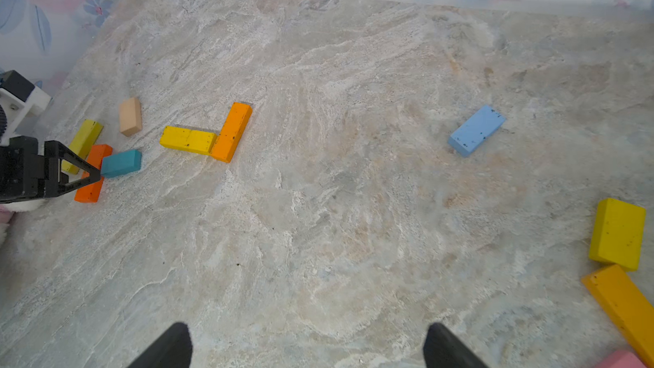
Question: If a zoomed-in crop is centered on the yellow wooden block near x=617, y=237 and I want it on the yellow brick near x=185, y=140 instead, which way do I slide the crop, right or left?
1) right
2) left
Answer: 2

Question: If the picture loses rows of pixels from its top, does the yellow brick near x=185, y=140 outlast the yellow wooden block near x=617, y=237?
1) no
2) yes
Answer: 1

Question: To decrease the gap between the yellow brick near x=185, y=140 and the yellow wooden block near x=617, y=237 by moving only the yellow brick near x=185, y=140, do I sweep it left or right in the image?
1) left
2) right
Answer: 2

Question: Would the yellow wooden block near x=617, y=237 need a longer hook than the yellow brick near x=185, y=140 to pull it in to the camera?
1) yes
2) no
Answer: 2

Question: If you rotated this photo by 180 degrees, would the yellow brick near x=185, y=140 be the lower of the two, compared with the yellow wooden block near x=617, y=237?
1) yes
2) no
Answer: 1

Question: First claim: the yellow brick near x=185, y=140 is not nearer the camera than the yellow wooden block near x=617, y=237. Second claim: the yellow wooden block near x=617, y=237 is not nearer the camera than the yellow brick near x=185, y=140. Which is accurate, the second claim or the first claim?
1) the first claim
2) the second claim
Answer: 1

